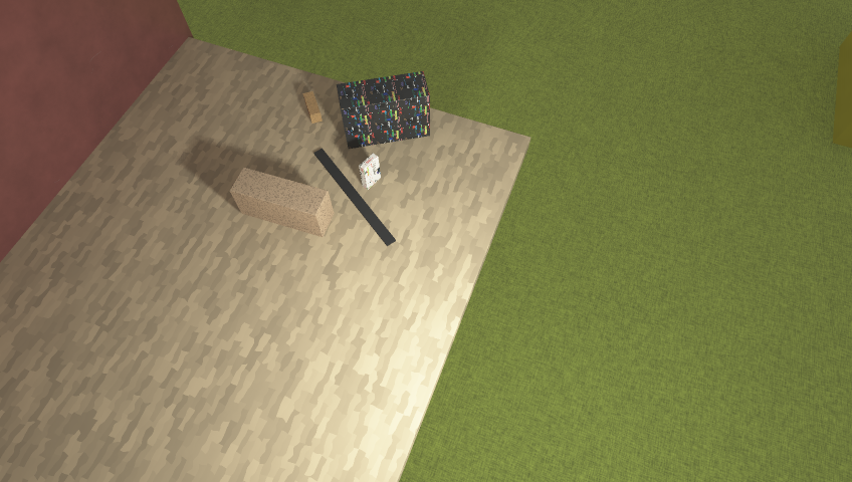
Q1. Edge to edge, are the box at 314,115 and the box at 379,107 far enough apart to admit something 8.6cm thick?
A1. No.

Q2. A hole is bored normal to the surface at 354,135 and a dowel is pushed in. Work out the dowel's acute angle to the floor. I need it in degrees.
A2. 0 degrees.

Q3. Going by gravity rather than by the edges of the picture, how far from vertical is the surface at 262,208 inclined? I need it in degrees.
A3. 0 degrees.

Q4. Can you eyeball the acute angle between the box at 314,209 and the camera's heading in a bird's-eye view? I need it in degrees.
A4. 71 degrees.

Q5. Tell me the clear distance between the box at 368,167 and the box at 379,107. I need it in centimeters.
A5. 6.6cm.

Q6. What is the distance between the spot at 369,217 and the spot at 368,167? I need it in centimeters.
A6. 8.6cm.

